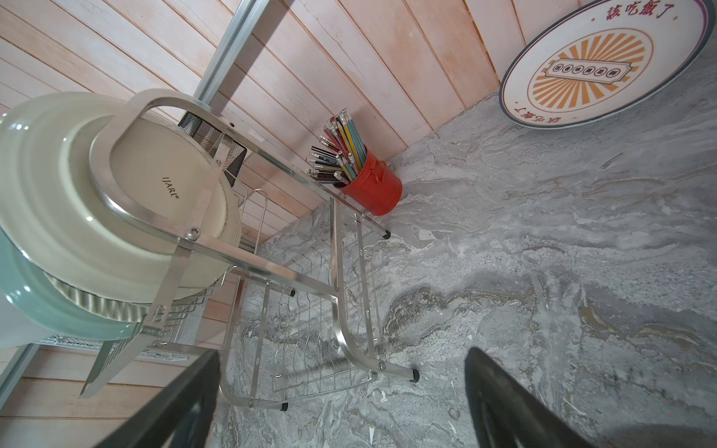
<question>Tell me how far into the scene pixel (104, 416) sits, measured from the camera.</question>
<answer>0.603 m</answer>
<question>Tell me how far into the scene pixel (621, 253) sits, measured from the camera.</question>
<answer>0.255 m</answer>
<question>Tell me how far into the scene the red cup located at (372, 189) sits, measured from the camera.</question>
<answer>0.476 m</answer>
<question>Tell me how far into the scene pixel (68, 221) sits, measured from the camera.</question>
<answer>0.173 m</answer>
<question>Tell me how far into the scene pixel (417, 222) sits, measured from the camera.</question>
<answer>0.458 m</answer>
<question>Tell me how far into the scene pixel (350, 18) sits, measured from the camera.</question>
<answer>0.412 m</answer>
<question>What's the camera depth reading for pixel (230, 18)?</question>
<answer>0.424 m</answer>
